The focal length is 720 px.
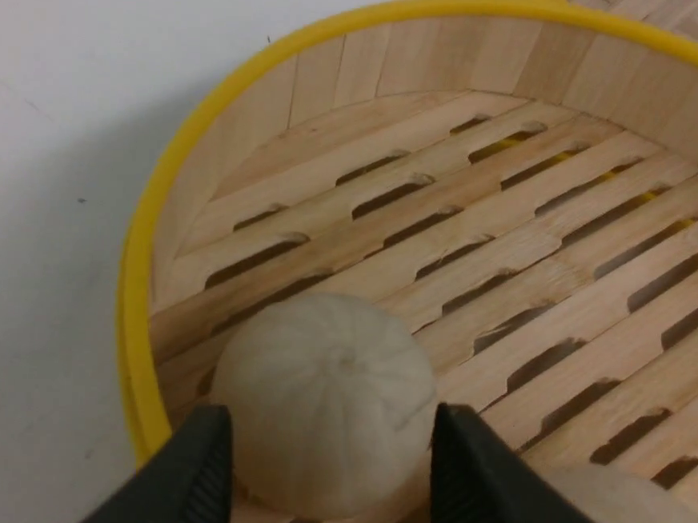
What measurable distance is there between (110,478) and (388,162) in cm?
13.0

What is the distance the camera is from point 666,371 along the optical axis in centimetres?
20.8

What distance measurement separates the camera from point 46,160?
26.7 centimetres

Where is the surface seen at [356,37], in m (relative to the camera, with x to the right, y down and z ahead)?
(0.002, -0.069, 0.224)

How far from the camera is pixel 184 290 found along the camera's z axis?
0.194 meters

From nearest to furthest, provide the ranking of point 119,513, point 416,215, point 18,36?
point 119,513 → point 416,215 → point 18,36

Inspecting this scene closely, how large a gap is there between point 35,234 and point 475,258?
0.492 feet

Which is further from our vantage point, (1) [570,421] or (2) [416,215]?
(2) [416,215]

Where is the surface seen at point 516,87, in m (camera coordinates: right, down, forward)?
(0.056, -0.059, 0.249)

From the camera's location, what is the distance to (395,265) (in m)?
0.212

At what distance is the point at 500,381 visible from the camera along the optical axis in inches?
7.78

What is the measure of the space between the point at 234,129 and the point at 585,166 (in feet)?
0.388

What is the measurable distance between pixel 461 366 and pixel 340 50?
103 mm

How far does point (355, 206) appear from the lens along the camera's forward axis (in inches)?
8.91

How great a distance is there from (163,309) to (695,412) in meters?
0.146

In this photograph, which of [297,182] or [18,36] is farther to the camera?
[18,36]

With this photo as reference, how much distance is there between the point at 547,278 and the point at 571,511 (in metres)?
0.141

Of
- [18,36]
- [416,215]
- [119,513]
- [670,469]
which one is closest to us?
[119,513]

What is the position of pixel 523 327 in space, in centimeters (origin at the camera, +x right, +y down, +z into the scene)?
(4.9, 1.9, 20.7)

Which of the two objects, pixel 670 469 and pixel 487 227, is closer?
pixel 670 469

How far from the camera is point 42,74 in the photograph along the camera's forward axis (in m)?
0.293

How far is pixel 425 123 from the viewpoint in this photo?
0.243 meters

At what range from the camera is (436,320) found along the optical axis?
20.4cm
